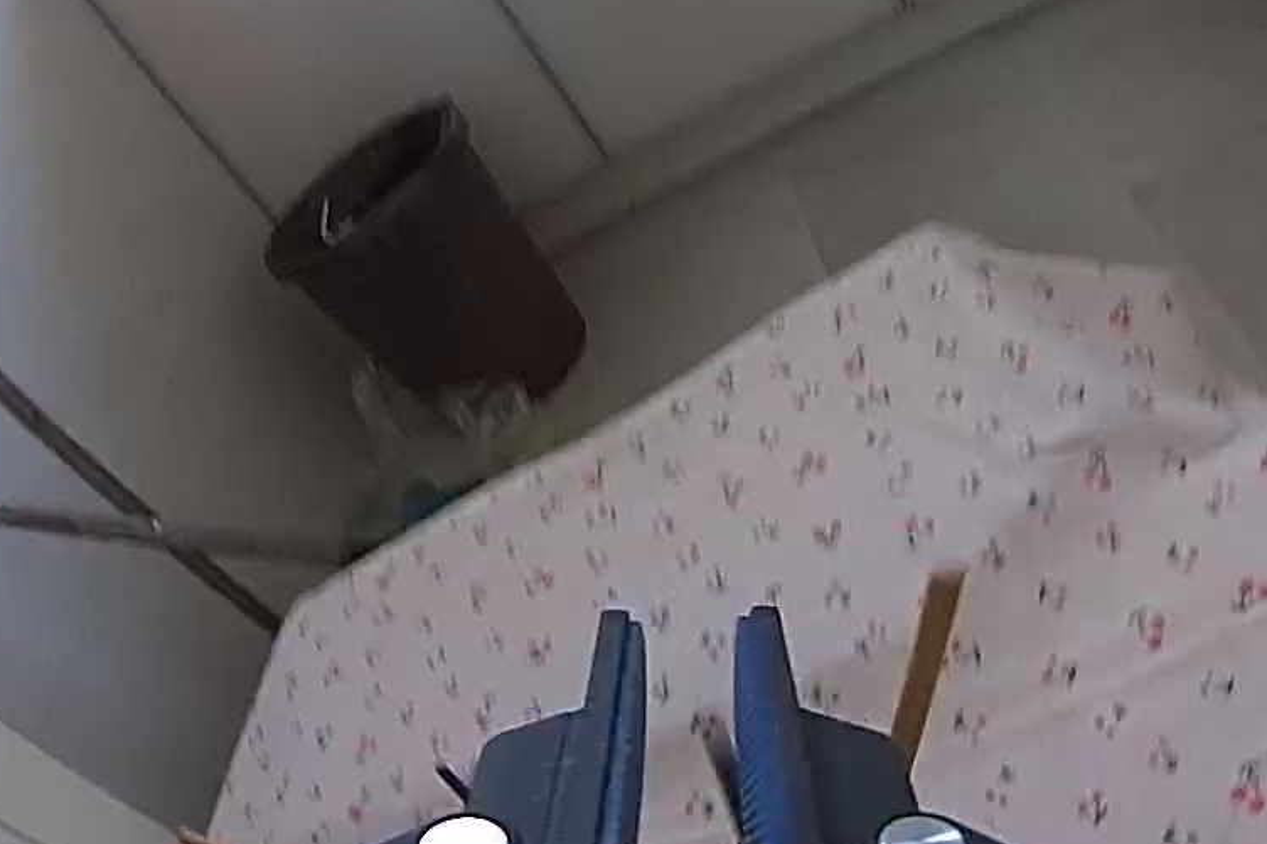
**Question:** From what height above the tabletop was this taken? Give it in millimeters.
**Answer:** The camera is 349 millimetres above the tabletop.

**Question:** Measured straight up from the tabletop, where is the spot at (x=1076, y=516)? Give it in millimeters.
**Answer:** Relative to the tabletop, the height of the spot at (x=1076, y=516) is 0 millimetres.

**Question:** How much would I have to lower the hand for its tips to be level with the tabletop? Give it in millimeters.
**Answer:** The fingertips are 246 millimetres off the tabletop.

